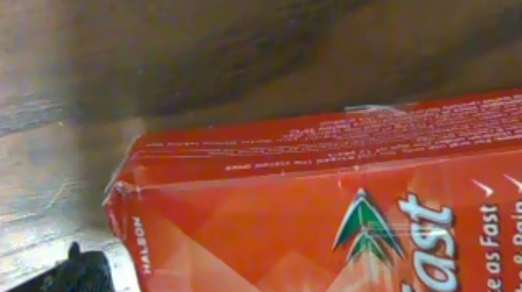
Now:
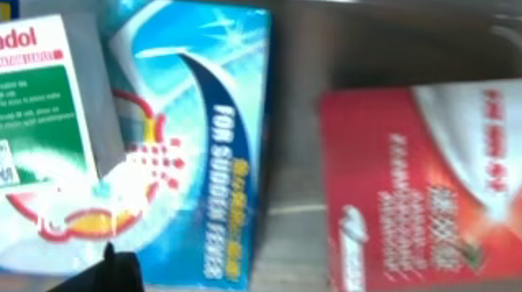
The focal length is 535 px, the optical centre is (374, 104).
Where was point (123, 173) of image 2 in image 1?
out of view
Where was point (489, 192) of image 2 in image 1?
out of view
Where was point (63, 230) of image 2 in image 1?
out of view
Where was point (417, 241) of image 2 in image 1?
out of view
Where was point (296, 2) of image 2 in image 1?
out of view
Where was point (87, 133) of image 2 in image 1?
out of view
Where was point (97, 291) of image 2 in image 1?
on the gripper
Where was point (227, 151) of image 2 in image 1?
out of view
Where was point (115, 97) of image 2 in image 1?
out of view
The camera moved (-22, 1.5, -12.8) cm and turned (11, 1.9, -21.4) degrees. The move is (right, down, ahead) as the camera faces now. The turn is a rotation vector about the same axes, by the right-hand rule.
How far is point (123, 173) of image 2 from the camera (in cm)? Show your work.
In image 1: out of view, so can't triangulate
Depth ~ 18.2 cm
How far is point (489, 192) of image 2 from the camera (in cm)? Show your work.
In image 1: out of view, so can't triangulate
Depth ~ 18.3 cm
